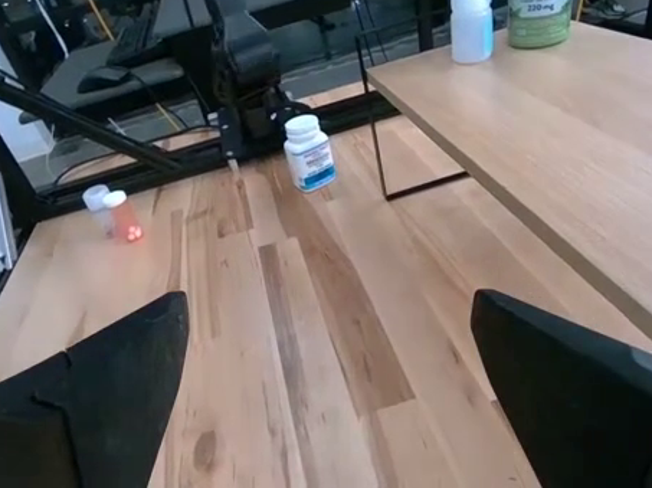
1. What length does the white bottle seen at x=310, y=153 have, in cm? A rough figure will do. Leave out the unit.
9
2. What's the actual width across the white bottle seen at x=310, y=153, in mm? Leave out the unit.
55
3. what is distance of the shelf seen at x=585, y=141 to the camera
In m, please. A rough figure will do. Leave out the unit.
0.27
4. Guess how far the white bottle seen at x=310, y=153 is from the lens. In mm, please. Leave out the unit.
543
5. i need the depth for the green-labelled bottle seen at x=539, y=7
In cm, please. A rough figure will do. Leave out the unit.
37
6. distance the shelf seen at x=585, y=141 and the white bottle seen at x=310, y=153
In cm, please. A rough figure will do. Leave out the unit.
32
